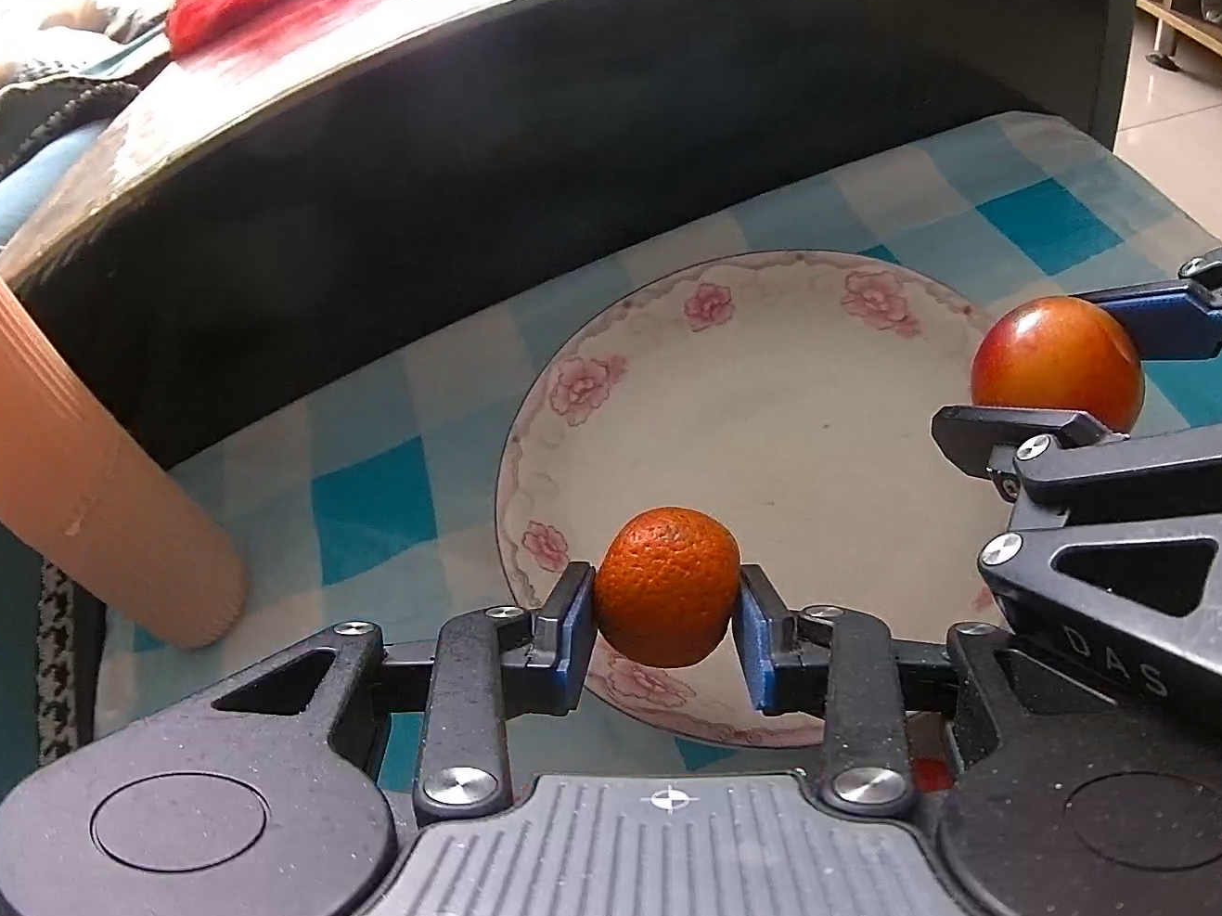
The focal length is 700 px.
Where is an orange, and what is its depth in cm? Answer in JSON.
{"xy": [668, 574], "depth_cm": 13.7}
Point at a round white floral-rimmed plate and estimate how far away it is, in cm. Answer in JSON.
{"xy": [771, 391], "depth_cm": 25.8}
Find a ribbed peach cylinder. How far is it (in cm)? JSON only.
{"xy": [122, 546], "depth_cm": 18.5}
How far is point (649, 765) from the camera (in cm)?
19.3
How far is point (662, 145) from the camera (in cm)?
29.1
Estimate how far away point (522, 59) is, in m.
0.235
